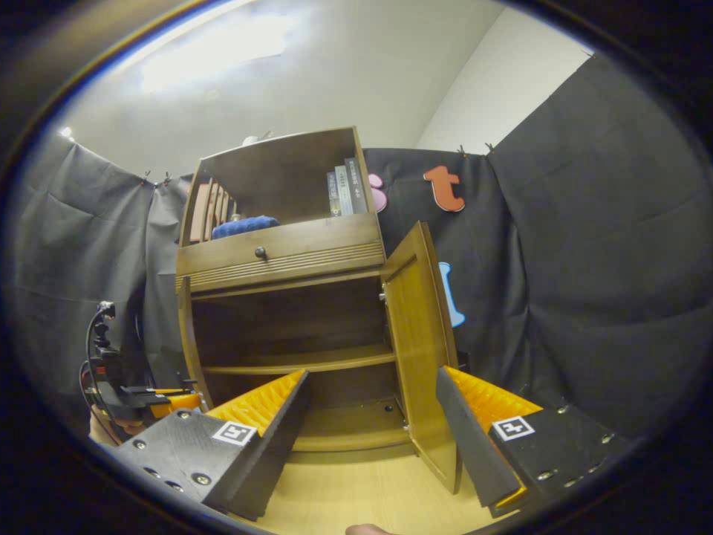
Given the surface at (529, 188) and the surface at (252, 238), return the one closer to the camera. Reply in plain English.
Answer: When the surface at (529, 188) and the surface at (252, 238) are compared by distance to the camera, the closer is the surface at (252, 238).
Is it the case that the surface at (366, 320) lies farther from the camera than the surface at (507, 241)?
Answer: No
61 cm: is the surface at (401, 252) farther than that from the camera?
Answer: No
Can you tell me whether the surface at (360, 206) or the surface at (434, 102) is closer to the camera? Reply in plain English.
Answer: Between the surface at (360, 206) and the surface at (434, 102), the one that comes first in depth is the surface at (360, 206).
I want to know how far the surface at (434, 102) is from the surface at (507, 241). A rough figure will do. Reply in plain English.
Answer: The 3D distance between the surface at (434, 102) and the surface at (507, 241) comes to 175 cm.
